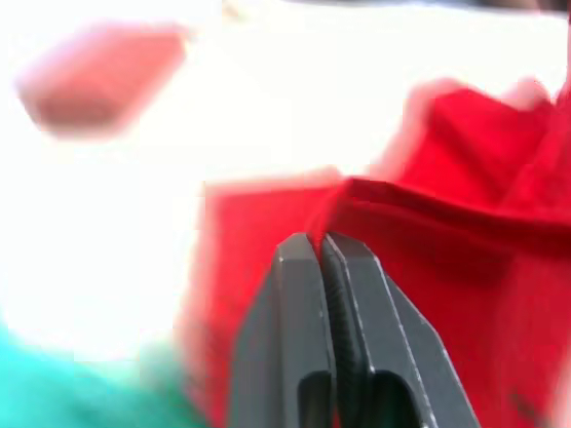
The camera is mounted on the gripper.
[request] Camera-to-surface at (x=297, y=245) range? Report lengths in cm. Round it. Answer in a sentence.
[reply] Looking through the camera, the surface at (x=297, y=245) is about 8 cm away.
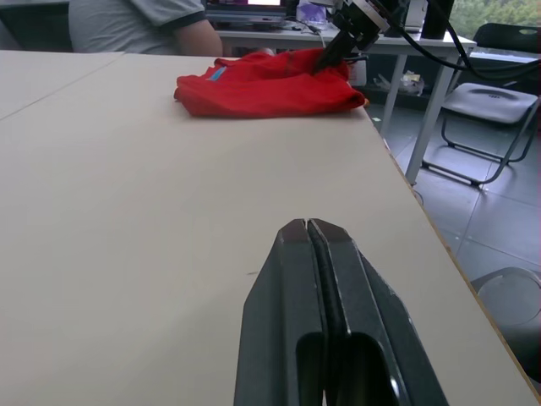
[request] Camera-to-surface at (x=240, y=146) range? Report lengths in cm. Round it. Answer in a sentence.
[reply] Looking through the camera, the surface at (x=240, y=146) is about 30 cm away.
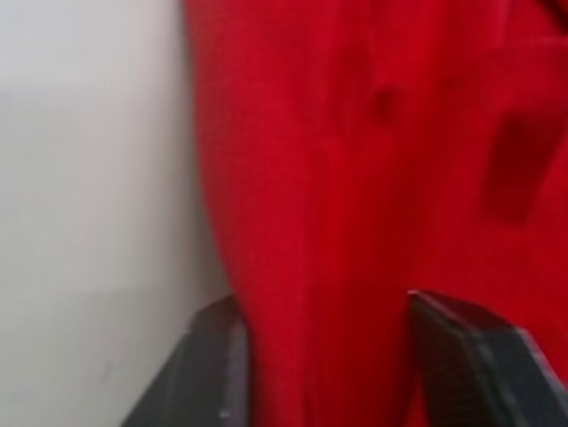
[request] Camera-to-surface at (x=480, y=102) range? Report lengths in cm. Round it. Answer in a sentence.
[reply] Looking through the camera, the surface at (x=480, y=102) is about 12 cm away.
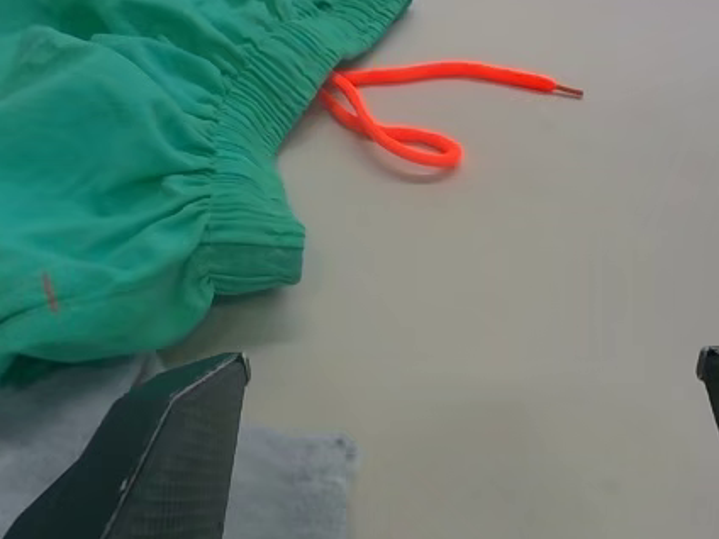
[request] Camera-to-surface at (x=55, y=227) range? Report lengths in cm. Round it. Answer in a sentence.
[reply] Looking through the camera, the surface at (x=55, y=227) is about 16 cm away.
